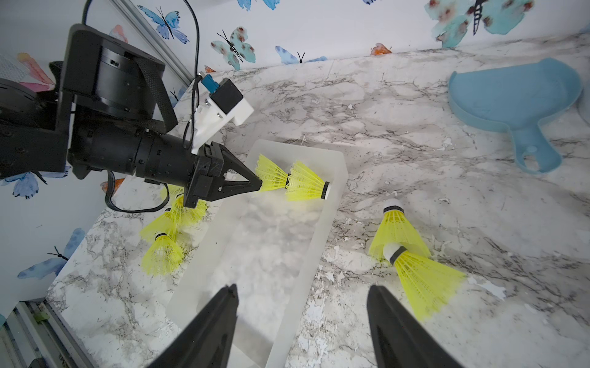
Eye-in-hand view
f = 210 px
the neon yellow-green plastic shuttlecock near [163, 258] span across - 2.3 inches
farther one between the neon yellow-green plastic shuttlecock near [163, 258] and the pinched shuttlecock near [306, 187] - the neon yellow-green plastic shuttlecock
